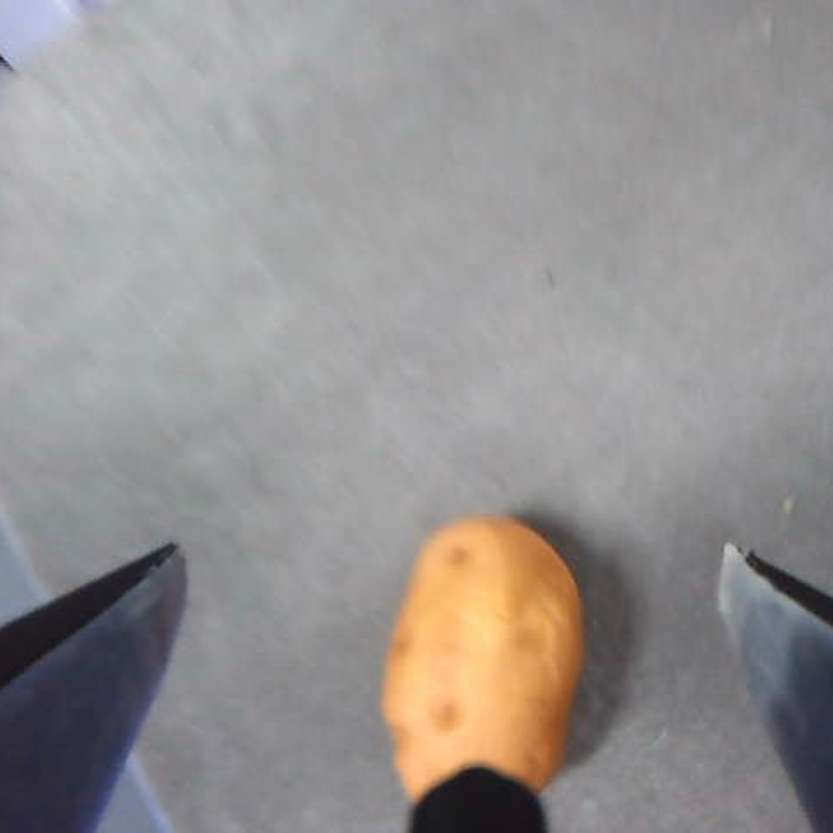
Question: Tell me whether the jaws would still fall short of the potato once pushed 36 millimeters along their axis.
A. No
B. Yes
Answer: B. Yes

Question: How far left or right should I steer the arm to line up with the potato?
Answer: 5 millimeters to the right

Question: Which way, up or down in its own camera frame, should the end effector shift to point directly at the potato?
A. down
B. up
Answer: A. down

